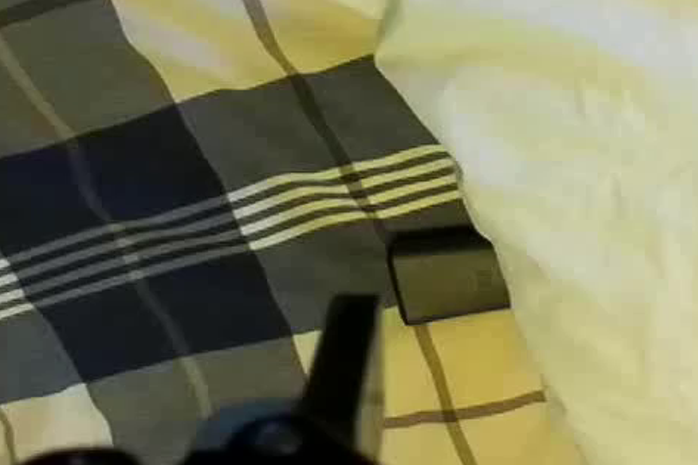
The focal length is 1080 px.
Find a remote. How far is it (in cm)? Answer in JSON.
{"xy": [447, 273], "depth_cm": 63.0}
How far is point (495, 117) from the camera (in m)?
0.51
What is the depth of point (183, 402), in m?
0.71
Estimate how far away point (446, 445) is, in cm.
69.7
